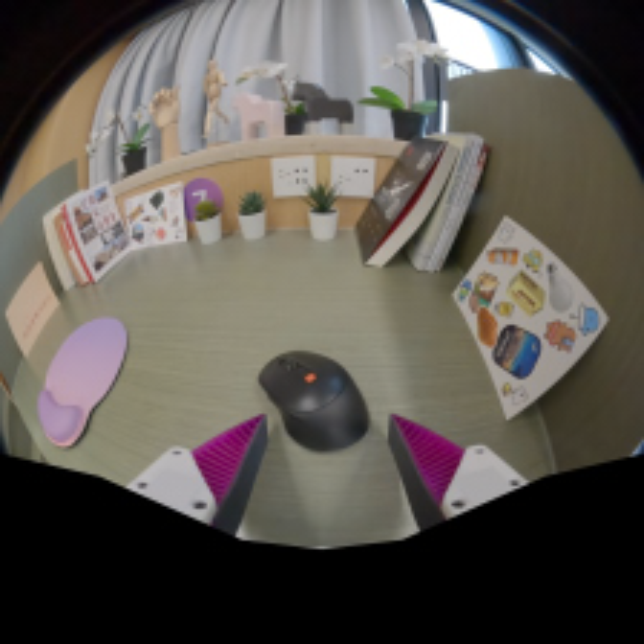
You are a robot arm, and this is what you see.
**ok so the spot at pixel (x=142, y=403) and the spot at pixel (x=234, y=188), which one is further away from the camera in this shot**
Farther: the spot at pixel (x=234, y=188)

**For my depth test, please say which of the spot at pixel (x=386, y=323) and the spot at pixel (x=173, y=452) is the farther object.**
Looks like the spot at pixel (x=386, y=323).

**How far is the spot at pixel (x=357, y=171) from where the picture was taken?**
Maybe 17 in.

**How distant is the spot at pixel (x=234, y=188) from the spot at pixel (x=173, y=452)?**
approx 21 in

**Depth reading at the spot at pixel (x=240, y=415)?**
8 in, roughly.

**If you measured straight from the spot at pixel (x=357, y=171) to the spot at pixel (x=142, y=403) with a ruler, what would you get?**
Best guess: 21 in.

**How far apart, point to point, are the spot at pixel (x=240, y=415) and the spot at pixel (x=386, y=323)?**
Close to 8 in.

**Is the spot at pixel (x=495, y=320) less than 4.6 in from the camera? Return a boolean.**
False

